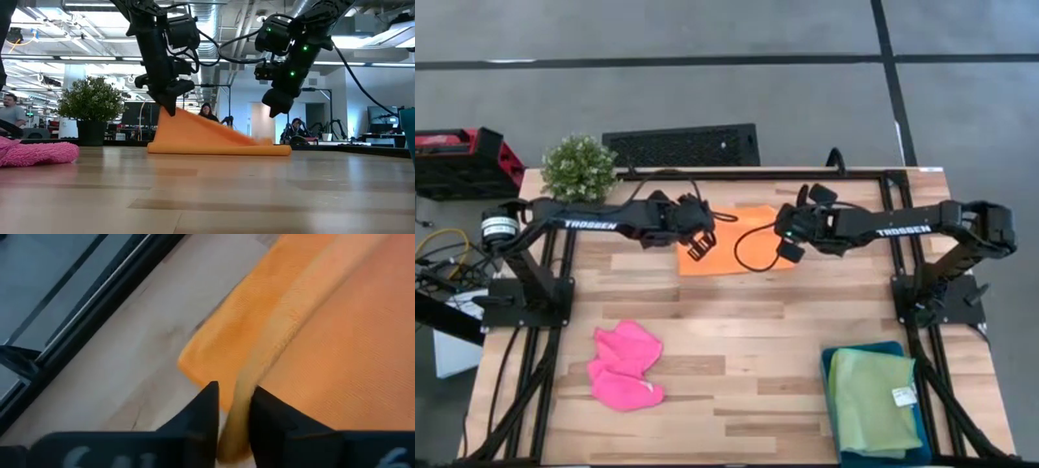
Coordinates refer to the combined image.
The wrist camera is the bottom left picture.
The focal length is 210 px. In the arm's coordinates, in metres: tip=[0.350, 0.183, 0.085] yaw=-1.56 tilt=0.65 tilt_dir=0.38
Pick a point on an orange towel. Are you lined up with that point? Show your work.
Orange towel: pixel (241, 404)
Spot straight below the gripper: (247, 397)
Error right in the image ≈ 0.009 m, after correcting for the viewing angle (in raw pixels, the point is left of the landing spot)
Error up in the image ≈ -0.008 m
Image right, in the arm's axes = (cos(yaw), sin(yaw)) = (cos(-1.56), sin(-1.56)) = (0.011, -1.000)
Image up, in the arm's axes = (-sin(yaw), cos(yaw)) = (1.000, 0.011)
Move = error right · image right + error up · image up = 0.009 · (0.011, -1.000) + (-0.008) · (1.000, 0.011) = (-0.008, -0.009) m
New position = tip + move = (0.350, 0.183) + (-0.008, -0.009) = (0.342, 0.174) m
Length of the move = √((-0.008)² + (-0.009)²) = 0.012 m
Lined up (within 0.02 m)? 0.012 < 0.02, so yes
